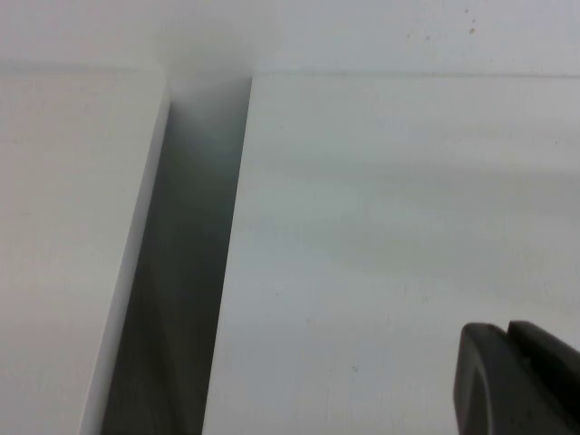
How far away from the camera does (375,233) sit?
39.2 centimetres

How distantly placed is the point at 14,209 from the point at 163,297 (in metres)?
0.417

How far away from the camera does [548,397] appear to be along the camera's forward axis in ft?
0.267

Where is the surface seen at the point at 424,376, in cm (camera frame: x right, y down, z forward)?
(7.5, 8.3, 29.9)

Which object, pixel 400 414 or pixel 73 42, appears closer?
pixel 400 414

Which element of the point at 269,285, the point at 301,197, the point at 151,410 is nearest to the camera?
the point at 269,285

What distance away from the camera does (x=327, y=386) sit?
294mm

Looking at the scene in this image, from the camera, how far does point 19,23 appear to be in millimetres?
561

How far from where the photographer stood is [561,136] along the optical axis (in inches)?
19.55

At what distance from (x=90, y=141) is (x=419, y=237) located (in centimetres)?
29.9

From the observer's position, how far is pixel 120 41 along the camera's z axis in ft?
1.885

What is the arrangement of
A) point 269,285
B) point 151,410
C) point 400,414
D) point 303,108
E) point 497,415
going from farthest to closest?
point 151,410 → point 303,108 → point 269,285 → point 400,414 → point 497,415

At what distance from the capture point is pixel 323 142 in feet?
1.602

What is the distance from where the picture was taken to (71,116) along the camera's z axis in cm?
52.3

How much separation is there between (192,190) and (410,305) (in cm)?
41.6

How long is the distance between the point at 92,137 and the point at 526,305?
1.250 ft

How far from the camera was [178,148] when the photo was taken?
0.655 m

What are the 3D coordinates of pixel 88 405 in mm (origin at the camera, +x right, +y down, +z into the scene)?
(-104, 95, 291)

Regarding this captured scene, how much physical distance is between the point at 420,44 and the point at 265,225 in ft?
0.994

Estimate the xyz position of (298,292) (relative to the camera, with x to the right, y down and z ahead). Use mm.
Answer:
(8, 43, 347)

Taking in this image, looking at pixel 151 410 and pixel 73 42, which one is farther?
pixel 151 410

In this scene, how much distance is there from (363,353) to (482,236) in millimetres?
139

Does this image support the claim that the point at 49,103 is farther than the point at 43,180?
Yes
